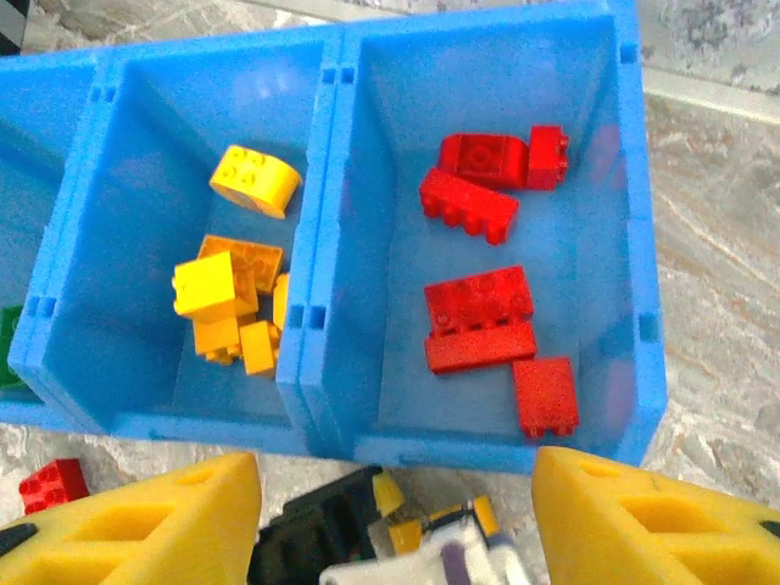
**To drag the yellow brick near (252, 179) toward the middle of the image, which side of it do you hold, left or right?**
Right

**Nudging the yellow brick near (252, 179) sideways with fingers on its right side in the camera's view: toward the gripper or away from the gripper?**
Away from the gripper

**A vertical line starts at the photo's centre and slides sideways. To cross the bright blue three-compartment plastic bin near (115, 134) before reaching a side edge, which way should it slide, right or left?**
Left

